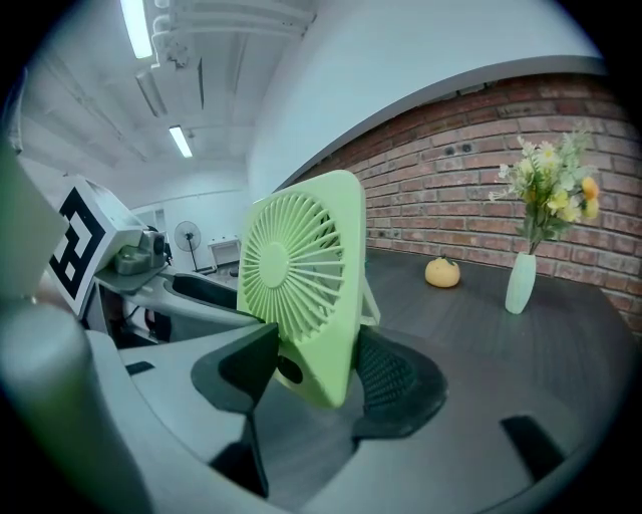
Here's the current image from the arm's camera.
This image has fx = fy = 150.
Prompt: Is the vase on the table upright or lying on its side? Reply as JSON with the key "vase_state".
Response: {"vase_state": "upright"}

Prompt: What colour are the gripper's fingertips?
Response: Black

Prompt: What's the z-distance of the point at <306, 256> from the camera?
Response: approximately 94 millimetres

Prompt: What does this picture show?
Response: A gripper with dark fingers holds a light green fan over a dark table, with a vase of flowers and a small yellow-orange round object near a brick wall.

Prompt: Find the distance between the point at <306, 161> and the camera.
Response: approximately 1102 millimetres

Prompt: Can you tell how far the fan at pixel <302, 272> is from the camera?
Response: approximately 95 millimetres

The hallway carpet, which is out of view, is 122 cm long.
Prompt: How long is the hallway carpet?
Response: 122 cm

